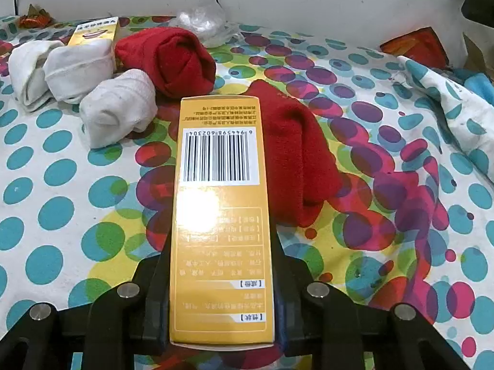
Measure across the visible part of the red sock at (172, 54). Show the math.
Real size ≈ 4.5 cm
Endpoints: (153, 82), (189, 31)
Apparent size = √((189 - 153)² + (82 - 31)²) = 62 px
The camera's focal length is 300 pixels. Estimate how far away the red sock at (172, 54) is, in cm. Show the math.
Depth = focal length × real size / apparent size = 300 × 4.5 / 62 = 21.8 cm
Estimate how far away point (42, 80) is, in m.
0.216
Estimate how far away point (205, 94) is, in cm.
22.8
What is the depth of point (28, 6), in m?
0.389
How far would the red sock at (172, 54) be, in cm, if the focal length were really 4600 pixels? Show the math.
Depth = focal length × real size / apparent size = 4600 × 4.5 / 62 = 333.9 cm
